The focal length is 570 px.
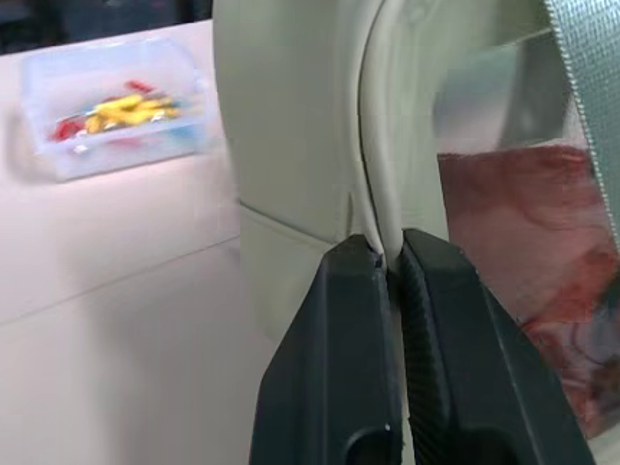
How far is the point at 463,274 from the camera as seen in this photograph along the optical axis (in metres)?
0.080

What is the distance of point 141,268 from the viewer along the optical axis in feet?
0.860

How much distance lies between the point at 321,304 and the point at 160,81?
391 millimetres

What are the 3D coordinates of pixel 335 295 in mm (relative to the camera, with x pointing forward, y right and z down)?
(75, 3, 8)

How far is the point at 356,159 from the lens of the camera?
9.4 centimetres

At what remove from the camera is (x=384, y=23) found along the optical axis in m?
0.091

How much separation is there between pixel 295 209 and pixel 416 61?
0.167 ft

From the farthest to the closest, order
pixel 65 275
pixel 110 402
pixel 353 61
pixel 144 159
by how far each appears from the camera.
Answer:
1. pixel 144 159
2. pixel 65 275
3. pixel 110 402
4. pixel 353 61

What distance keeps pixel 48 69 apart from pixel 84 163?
0.513 feet

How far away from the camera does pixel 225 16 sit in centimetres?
14.2

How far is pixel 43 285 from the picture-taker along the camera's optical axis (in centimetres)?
25.3

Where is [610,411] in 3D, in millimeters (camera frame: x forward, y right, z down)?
(170, 92, 55)

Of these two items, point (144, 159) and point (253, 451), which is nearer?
point (253, 451)

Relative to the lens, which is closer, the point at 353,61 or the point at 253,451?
the point at 253,451

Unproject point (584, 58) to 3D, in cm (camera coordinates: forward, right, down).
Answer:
(9.6, 4.8, -3.1)

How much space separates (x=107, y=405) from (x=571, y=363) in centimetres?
15.4

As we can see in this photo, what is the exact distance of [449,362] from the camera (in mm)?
66

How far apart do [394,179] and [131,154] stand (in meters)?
0.283

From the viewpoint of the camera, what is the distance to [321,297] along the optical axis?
0.076 m

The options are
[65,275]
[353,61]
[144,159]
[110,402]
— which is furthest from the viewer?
[144,159]

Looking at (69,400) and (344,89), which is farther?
(69,400)

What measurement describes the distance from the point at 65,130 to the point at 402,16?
33.0cm

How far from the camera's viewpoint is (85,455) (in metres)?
0.179
